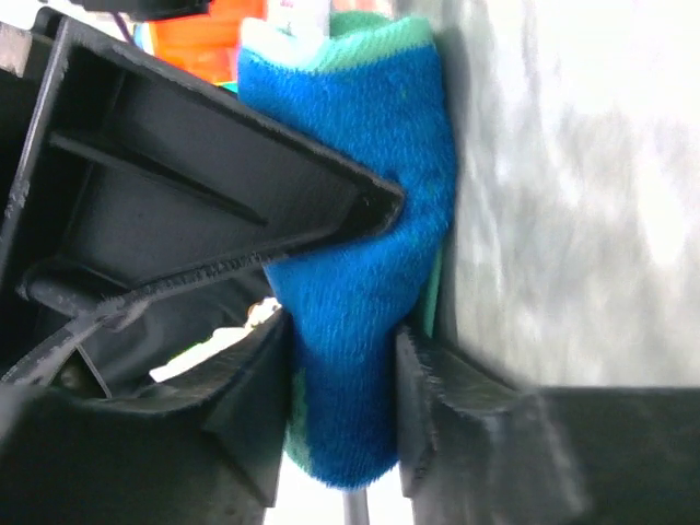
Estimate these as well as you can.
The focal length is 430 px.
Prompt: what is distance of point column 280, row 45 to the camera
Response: That's 102 mm.

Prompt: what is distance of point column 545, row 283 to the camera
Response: That's 78 mm.

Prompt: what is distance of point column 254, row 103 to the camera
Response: That's 109 mm.

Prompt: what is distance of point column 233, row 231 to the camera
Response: That's 110 mm.

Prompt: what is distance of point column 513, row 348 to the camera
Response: That's 91 mm.

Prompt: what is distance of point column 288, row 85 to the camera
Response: That's 103 mm.

